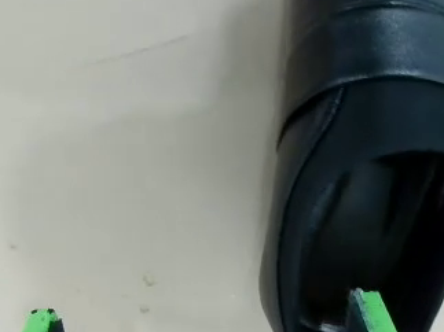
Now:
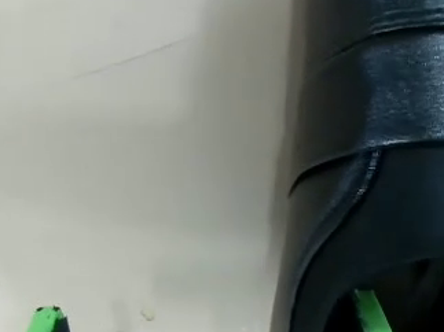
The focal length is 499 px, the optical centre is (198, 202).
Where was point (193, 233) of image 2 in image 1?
[192, 201]
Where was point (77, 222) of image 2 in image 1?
[93, 188]
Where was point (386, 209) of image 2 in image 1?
[345, 125]
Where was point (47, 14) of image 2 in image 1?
[85, 6]
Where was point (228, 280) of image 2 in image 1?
[221, 247]
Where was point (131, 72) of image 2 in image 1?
[150, 57]
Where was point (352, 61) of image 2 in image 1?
[323, 31]
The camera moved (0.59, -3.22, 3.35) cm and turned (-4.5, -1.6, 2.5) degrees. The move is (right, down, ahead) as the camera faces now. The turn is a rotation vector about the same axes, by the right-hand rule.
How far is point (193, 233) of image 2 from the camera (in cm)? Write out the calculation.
Match in image 1: (192, 201)
Lens distortion: small
Corrected for the turn = (192, 201) rotated by (4.5, 1.6, -2.5) degrees = (205, 162)
Parallax in y = 162 - 233 = -71 px
Pixels from centre = 162 - 202 = -40 px
Depth = (focal length * move down - pixels from centre * move ahead) / parallax = (499 * (-3.22) - (-40) * 3.35) / (-71) = (-1606.78 - (-134)) / (-71) = -1472.78 / (-71) = 20.7 cm
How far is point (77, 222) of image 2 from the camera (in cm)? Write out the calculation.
Match in image 1: (93, 188)
Lens distortion: small
Corrected for the turn = (93, 188) rotated by (4.5, 1.6, -2.5) degrees = (106, 153)
Parallax in y = 153 - 222 = -69 px
Pixels from centre = 153 - 202 = -49 px
Depth = (focal length * move down - pixels from centre * move ahead) / parallax = (499 * (-3.22) - (-49) * 3.35) / (-69) = (-1606.78 - (-164.15)) / (-69) = -1442.63 / (-69) = 20.9 cm
